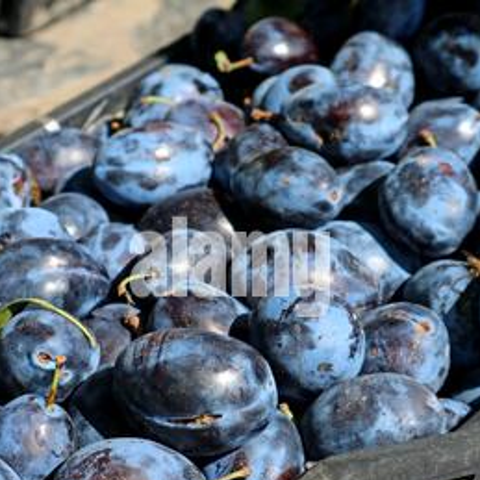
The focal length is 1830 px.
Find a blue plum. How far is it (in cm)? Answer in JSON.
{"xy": [195, 390], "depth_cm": 51.2}
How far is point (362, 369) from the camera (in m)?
0.573
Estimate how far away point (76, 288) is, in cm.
58.4
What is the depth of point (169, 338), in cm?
52.3
